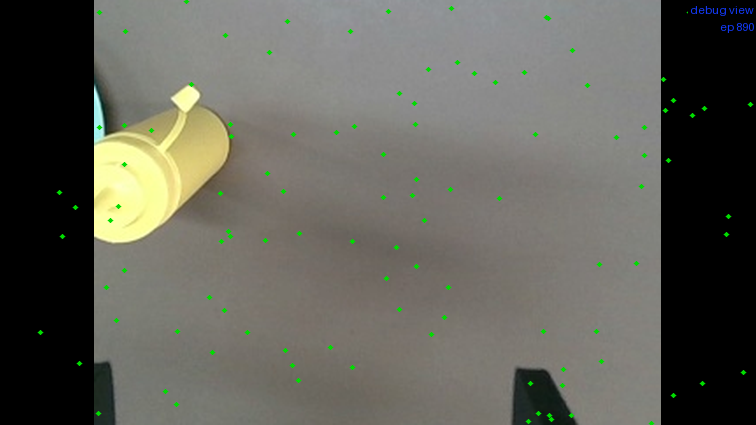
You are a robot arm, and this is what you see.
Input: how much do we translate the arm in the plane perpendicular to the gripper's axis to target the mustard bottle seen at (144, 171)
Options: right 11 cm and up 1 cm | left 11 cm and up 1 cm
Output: left 11 cm and up 1 cm
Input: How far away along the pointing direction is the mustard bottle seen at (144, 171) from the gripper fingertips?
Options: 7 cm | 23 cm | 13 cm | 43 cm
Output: 23 cm
